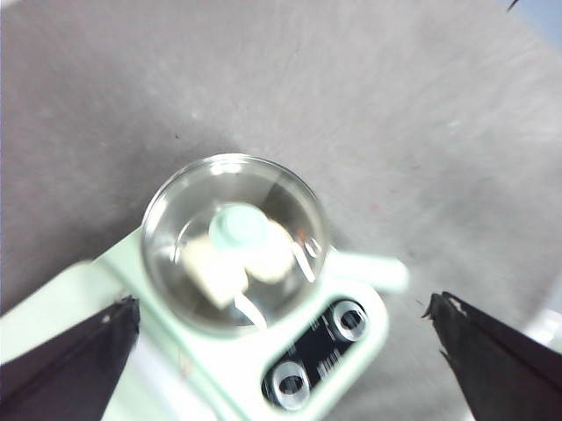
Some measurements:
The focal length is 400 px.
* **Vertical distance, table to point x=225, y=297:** 136 mm.
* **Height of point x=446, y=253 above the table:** 0 mm.
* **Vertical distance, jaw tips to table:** 341 mm.
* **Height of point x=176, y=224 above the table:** 129 mm.
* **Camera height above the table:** 465 mm.
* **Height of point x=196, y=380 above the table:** 77 mm.
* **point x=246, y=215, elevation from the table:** 188 mm.
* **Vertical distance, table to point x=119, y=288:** 90 mm.
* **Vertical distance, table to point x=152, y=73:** 0 mm.
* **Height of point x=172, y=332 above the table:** 74 mm.
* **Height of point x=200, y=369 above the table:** 72 mm.
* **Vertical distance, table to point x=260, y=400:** 61 mm.
